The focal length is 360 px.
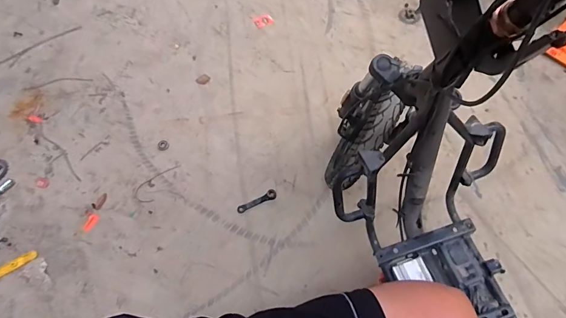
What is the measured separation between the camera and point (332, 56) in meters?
1.328

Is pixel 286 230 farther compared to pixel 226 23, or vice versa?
pixel 226 23

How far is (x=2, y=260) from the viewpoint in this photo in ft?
3.432

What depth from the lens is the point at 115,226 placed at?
1088 millimetres

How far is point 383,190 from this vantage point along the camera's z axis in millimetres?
1079

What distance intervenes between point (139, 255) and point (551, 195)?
4.058 ft

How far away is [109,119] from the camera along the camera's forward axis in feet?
4.086

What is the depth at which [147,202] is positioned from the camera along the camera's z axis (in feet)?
3.651

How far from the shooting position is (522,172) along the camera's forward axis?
3.529 feet

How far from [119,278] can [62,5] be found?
1.160 metres

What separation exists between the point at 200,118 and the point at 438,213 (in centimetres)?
82.9

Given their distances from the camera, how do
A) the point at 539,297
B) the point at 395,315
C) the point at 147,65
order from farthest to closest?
1. the point at 147,65
2. the point at 539,297
3. the point at 395,315

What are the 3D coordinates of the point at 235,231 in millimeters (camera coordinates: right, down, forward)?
(-138, 213, 1068)

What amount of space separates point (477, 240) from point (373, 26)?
0.873m

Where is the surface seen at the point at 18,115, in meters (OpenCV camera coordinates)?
(-0.882, -0.147, 1.263)

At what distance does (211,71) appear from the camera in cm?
133.1

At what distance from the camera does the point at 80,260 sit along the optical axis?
1.044 m

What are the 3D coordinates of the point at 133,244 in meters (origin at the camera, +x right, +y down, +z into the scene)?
(-0.423, 0.245, 1.058)

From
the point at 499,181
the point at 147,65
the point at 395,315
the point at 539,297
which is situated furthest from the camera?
the point at 147,65

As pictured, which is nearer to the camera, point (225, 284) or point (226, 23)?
point (225, 284)

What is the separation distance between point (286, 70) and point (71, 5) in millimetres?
941

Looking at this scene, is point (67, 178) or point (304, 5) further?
point (304, 5)

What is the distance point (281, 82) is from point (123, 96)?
552 millimetres
